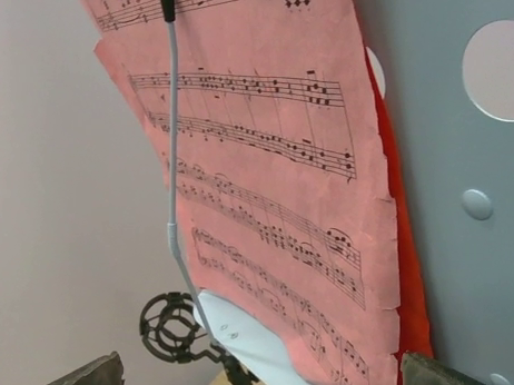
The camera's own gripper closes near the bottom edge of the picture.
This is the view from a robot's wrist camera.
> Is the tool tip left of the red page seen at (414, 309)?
yes
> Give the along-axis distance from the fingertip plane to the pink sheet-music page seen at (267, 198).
Close to 3.2 in.
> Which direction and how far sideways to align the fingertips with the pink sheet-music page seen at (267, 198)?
Roughly 0.1 in right.
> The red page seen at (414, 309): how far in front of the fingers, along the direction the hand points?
Estimated 0.6 in.
